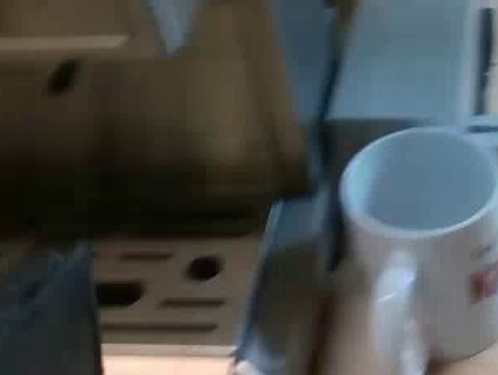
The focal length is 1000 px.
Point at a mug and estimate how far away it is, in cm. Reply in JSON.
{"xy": [427, 233], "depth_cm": 45.5}
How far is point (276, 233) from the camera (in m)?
0.530
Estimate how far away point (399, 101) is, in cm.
56.4
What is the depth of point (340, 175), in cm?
56.9
